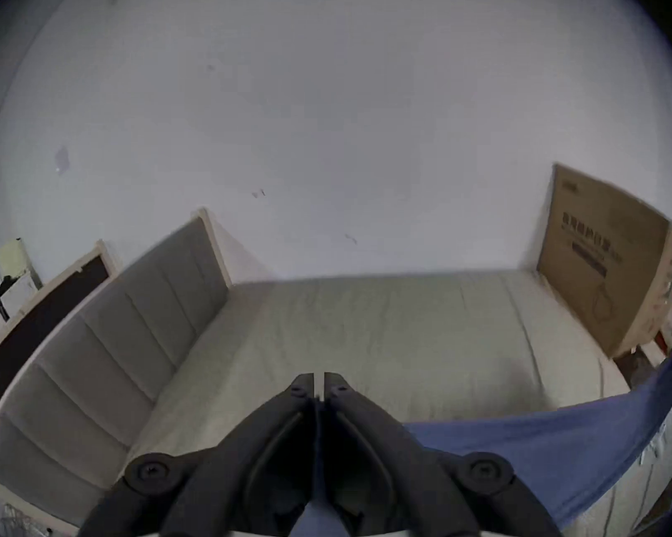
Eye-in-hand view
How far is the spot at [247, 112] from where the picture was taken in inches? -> 27.2 in
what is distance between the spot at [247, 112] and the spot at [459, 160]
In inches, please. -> 30.5 in
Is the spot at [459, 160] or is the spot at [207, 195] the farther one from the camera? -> the spot at [207, 195]
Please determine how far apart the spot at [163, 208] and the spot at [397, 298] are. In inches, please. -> 42.8 in
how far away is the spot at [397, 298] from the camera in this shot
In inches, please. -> 32.4 in
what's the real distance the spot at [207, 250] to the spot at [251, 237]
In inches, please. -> 7.7 in
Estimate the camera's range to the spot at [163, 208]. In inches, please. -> 34.7 in
